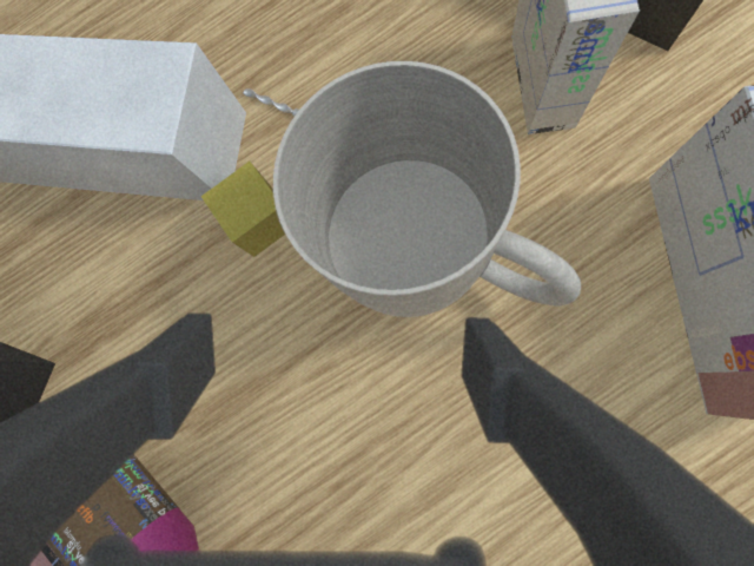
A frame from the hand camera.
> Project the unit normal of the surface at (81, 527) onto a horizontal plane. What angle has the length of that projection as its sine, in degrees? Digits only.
8
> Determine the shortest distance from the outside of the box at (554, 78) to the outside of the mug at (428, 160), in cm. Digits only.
4.1
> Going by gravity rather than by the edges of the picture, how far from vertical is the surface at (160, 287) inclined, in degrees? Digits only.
90
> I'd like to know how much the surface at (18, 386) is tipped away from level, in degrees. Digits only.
90
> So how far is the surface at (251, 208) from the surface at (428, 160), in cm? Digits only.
9.5
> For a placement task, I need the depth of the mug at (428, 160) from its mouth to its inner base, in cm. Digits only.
8.0
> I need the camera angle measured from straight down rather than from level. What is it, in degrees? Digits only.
13
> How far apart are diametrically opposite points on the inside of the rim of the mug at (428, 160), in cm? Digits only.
8.7
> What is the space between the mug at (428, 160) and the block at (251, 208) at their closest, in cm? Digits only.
1.6
